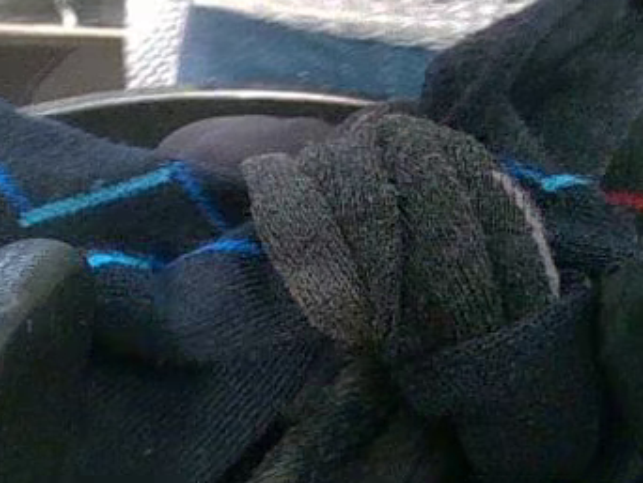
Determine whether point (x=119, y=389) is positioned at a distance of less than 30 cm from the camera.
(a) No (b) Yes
b
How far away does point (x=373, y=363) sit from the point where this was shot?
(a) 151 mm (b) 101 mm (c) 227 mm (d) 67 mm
b
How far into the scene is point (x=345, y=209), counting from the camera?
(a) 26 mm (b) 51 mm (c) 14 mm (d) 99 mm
d
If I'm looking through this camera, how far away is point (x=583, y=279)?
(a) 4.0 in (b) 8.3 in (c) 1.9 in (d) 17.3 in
a
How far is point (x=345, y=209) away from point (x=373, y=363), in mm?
20 mm
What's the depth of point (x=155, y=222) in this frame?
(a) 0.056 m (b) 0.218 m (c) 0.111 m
c
